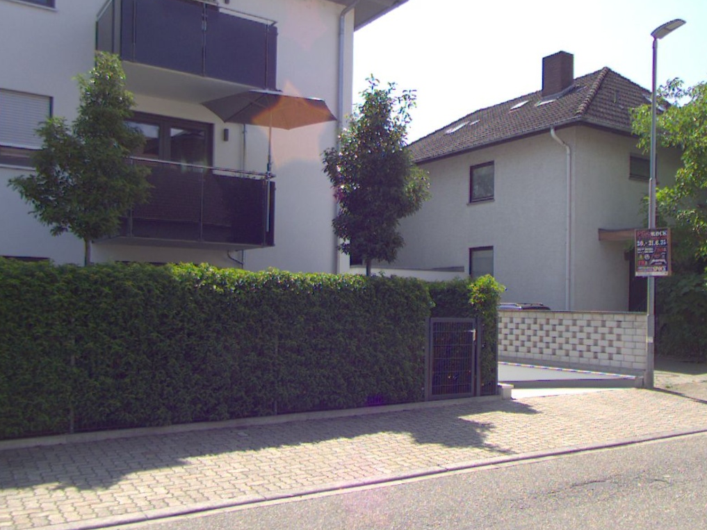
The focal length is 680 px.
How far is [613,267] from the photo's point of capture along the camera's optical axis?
2101 centimetres

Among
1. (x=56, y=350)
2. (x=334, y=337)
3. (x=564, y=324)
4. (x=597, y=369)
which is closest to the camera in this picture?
(x=56, y=350)

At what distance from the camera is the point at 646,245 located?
13.0m

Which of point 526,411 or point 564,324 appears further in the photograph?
point 564,324

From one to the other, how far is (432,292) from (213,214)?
404cm

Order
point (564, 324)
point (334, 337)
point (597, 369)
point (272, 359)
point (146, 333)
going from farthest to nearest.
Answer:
point (564, 324), point (597, 369), point (334, 337), point (272, 359), point (146, 333)

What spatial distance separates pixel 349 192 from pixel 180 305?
389cm

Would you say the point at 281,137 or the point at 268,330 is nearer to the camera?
the point at 268,330

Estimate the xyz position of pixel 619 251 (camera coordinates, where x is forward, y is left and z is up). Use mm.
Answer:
(21204, -8206, 416)

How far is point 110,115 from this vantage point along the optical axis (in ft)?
28.8

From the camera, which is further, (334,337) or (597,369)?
(597,369)

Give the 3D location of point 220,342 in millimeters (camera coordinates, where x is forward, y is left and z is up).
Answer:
(8549, 1674, -928)

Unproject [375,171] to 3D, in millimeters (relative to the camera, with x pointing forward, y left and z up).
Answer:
(10609, -330, 1390)

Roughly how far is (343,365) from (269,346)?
1.16 meters

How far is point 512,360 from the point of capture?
15.5 m

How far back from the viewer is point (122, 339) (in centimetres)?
789

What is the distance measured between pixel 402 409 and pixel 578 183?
42.0 feet

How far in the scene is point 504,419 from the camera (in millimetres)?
9025

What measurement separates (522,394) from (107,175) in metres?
6.85

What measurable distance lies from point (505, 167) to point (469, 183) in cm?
179

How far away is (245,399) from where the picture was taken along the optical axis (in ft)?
28.5

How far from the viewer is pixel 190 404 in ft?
27.2

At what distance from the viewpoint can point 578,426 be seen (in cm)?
879
